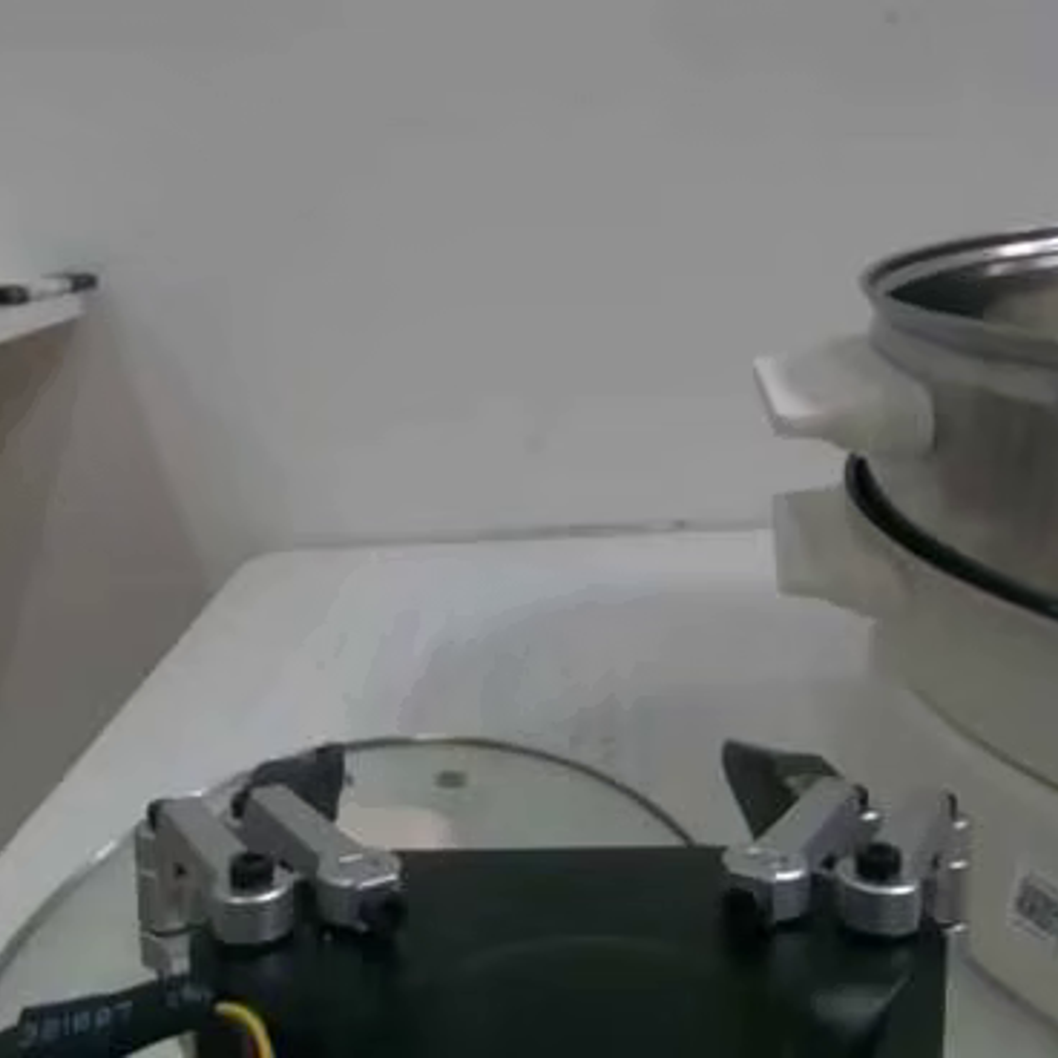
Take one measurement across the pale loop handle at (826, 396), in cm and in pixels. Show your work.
Real span ~ 5.1 cm
Endpoints: (763, 396), (930, 396)
Apparent span = 930 - 763 = 167 px
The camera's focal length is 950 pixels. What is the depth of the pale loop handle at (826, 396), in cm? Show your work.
Distance from the camera = focal length * real span / apparent span = 950 * 5.1 / 167 = 29.0 cm
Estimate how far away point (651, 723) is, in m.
0.476
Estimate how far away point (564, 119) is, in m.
0.601
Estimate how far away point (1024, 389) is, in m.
0.237
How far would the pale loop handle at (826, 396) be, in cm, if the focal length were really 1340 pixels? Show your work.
Distance from the camera = focal length * real span / apparent span = 1340 * 5.1 / 167 = 40.9 cm
